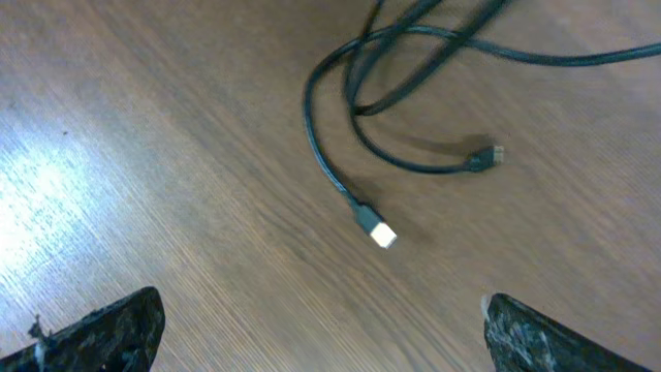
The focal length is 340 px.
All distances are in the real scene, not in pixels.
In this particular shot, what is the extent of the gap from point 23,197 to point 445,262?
0.315m

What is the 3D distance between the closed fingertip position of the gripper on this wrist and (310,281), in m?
0.148

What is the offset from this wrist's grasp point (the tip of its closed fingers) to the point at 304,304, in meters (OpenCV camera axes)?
(-0.016, 0.049, 0.141)

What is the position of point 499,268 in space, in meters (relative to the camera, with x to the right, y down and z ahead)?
(0.123, 0.059, 0.239)

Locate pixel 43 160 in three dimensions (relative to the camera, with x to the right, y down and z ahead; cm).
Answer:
(-21.5, -1.9, 25.2)

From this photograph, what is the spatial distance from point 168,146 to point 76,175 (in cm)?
7.2

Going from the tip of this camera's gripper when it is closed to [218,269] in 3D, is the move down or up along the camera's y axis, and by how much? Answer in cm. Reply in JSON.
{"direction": "down", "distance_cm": 2.5}

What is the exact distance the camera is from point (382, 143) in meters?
0.253

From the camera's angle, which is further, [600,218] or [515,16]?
[515,16]

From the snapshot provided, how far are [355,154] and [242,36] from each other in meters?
0.131

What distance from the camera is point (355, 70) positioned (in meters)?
0.261

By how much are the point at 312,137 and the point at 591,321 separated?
9.35 inches

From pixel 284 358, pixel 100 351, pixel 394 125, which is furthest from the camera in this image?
pixel 394 125

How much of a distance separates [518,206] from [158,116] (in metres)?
0.279

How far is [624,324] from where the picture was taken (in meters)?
0.233

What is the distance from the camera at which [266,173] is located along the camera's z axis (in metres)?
0.250

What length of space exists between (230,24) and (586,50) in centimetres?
28.3

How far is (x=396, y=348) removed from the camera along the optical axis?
23.2 centimetres

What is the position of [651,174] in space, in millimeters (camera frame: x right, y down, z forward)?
(242, -8, 248)

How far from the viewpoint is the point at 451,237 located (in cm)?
24.2

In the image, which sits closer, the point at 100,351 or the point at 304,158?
the point at 100,351

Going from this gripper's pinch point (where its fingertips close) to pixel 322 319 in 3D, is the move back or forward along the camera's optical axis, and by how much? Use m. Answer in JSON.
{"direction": "forward", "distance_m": 0.140}

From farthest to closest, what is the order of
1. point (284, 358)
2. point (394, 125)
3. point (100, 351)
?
point (394, 125), point (284, 358), point (100, 351)

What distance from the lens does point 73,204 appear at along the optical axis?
0.247 metres

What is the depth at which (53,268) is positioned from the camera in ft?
0.789

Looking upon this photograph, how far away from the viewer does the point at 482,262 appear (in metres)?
0.240

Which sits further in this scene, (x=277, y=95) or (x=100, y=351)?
(x=277, y=95)
